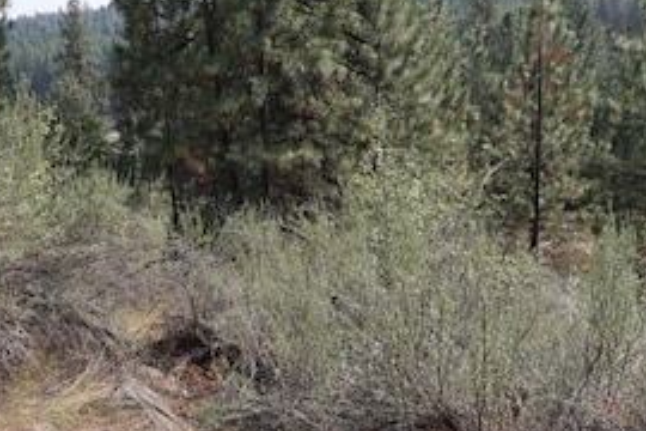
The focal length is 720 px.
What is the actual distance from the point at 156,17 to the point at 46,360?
6.03 meters

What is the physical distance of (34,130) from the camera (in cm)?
479

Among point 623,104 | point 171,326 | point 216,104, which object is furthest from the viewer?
point 623,104

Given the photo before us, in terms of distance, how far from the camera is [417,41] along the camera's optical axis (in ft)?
35.3

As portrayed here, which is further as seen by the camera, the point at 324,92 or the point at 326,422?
the point at 324,92

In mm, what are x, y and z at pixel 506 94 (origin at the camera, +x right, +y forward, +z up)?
(3543, 15772, 2491)

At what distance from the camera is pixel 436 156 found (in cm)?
1159

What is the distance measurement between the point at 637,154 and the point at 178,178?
294 inches

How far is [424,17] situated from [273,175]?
396 cm

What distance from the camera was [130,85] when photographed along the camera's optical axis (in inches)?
375

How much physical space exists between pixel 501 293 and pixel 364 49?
7337 mm

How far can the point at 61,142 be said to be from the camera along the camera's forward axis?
625 cm

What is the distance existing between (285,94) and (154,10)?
6.66 ft

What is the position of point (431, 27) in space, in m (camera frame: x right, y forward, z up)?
(1.68, 12.34, 3.08)

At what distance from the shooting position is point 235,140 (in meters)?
9.09

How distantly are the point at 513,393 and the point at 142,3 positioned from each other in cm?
740

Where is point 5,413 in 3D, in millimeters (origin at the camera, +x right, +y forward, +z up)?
(-1656, 3605, -1043)

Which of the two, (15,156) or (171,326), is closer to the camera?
(15,156)

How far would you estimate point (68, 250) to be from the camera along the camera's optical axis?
4653 mm

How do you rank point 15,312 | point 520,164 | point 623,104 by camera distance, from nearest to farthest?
point 15,312 → point 623,104 → point 520,164

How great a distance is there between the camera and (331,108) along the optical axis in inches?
373

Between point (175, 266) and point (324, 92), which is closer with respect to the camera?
point (175, 266)

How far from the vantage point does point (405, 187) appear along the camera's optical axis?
4.62 m
